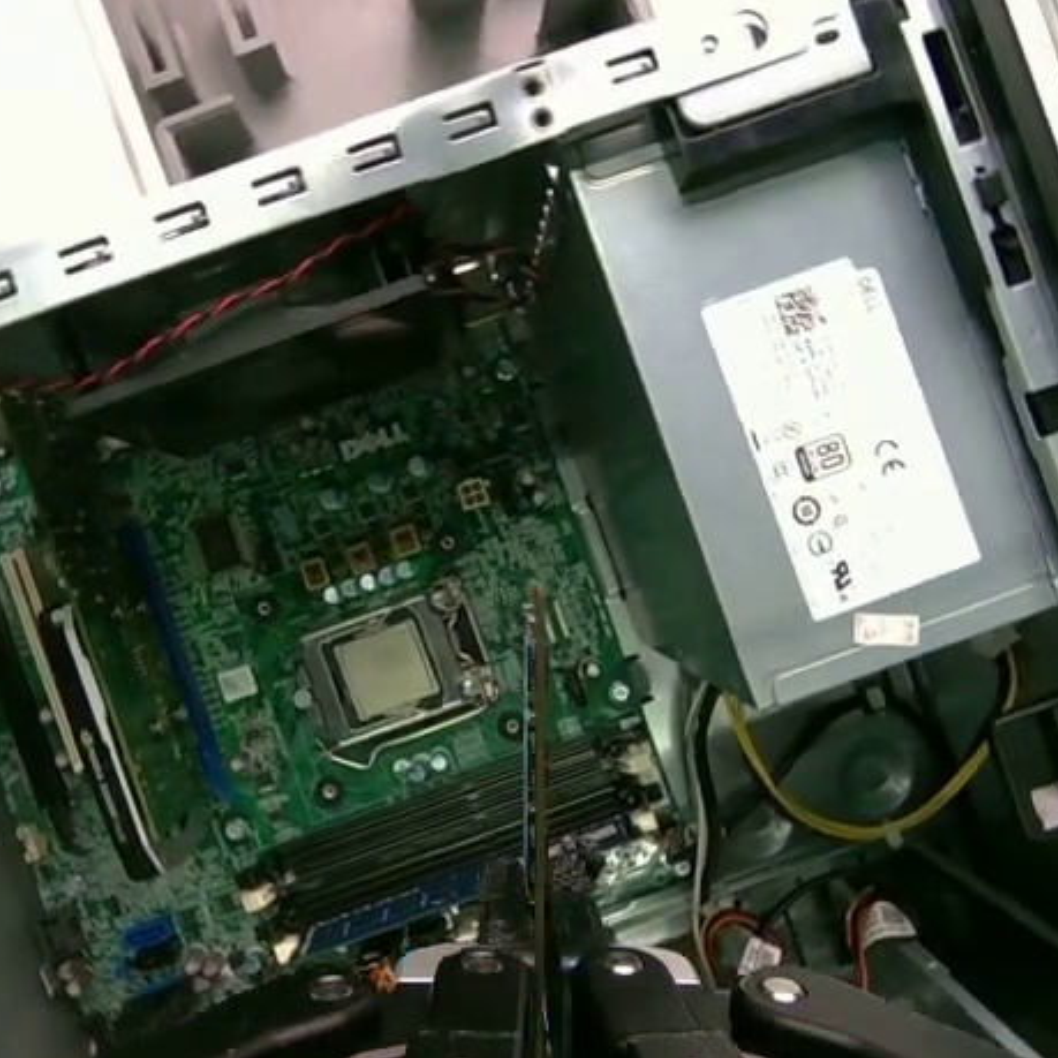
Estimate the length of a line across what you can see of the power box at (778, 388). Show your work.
Physical size ≈ 11.8 cm
Edges: (709, 194), (879, 669)
Size in pixels = √((879 − 709)² + (669 − 194)²) = 505 px
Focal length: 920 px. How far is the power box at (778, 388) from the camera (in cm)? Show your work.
Depth = focal length × physical size / size in pixels = 920 × 11.8 / 505 = 21.5 cm
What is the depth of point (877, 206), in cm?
21.3
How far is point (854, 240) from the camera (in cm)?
21.3
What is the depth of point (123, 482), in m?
0.351
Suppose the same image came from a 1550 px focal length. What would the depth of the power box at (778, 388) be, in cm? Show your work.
Depth = focal length × physical size / size in pixels = 1550 × 11.8 / 505 = 36.2 cm
